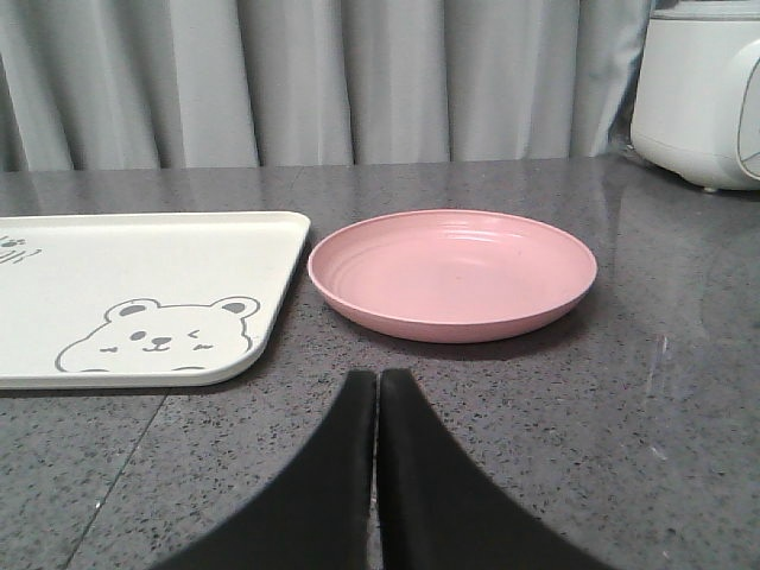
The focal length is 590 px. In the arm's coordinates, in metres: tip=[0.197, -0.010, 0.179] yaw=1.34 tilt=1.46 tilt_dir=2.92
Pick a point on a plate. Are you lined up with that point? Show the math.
Plate: at (431, 276)
Spot straight below the gripper: below the image
Offset right in the image ≈ 0.038 m
Offset up in the image ≈ 0.293 m
Image right, in the arm's axes = (cos(yaw), sin(yaw)) = (cos(1.34), sin(1.34)) = (0.229, 0.973)
Image up, in the arm's axes = (-sin(yaw), cos(yaw)) = (-0.973, 0.229)
Move = offset right × image right + offset up × image up = 0.038 × (0.229, 0.973) + 0.293 × (-0.973, 0.229) = (-0.276, 0.104) m
Goal = tip + move = (0.197, -0.010) + (-0.276, 0.104) = (-0.079, 0.094) m
Distance to move = √((-0.276)² + 0.104²) = 0.295 m
Lined up (within 0.02 m)? 0.295 ≥ 0.02, so no
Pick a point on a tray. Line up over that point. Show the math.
Tray: at (116, 299)
Spot straight below the gripper: below the image
Offset right in the image ≈ -0.188 m
Offset up in the image ≈ 0.273 m
Image right, in the arm's axes = (cos(yaw), sin(yaw)) = (cos(1.34), sin(1.34)) = (0.229, 0.973)
Image up, in the arm's axes = (-sin(yaw), cos(yaw)) = (-0.973, 0.229)
Move = offset right × image right + offset up × image up = -0.188 × (0.229, 0.973) + 0.273 × (-0.973, 0.229) = (-0.309, -0.120) m
Goal = tip + move = (0.197, -0.010) + (-0.309, -0.120) = (-0.112, -0.130) m
Distance to move = √((-0.309)² + (-0.120)²) = 0.331 m
Lined up already (within 0.02 m)? 0.331 ≥ 0.02, so no
